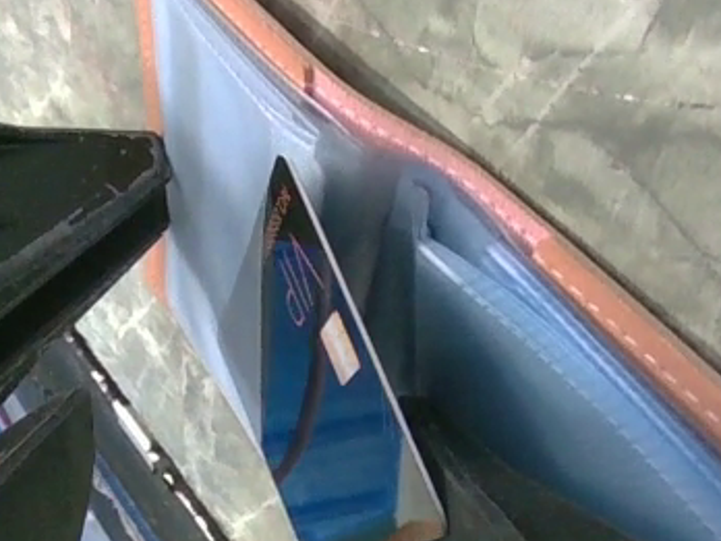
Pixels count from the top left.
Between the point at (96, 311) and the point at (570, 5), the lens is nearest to the point at (570, 5).
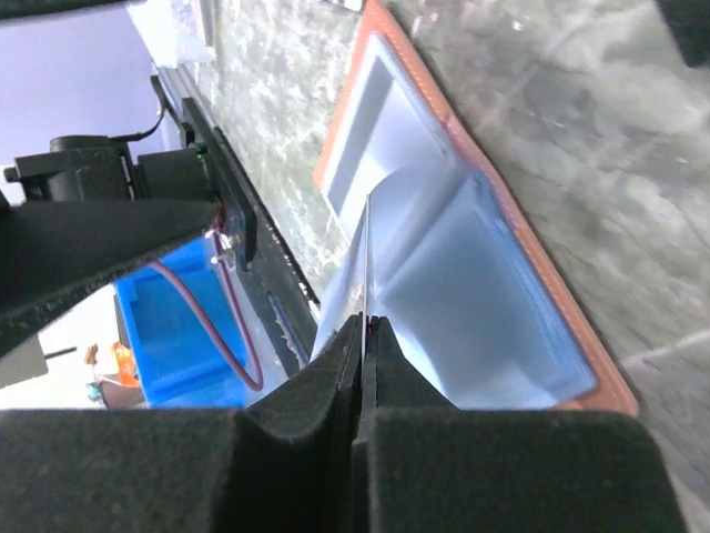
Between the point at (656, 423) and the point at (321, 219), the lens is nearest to the point at (656, 423).
